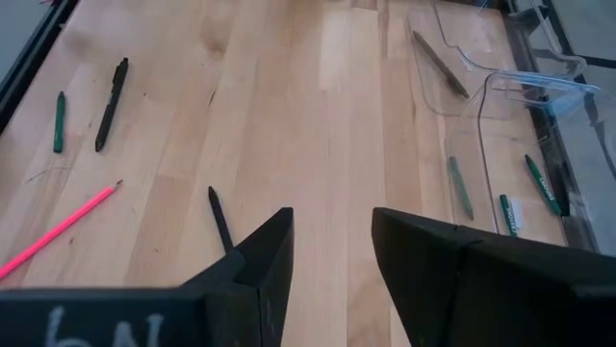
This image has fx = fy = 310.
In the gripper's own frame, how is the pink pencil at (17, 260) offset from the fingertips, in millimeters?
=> Left: 304 mm / down: 137 mm / forward: 164 mm
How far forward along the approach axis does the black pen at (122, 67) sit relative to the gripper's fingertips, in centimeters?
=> About 35.4 cm
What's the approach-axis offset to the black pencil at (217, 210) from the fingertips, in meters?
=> About 0.224 m
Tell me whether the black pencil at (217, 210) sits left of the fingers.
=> Yes
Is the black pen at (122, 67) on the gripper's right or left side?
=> Left
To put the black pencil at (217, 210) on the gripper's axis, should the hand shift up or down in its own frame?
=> Down
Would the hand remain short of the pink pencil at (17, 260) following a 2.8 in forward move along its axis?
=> Yes
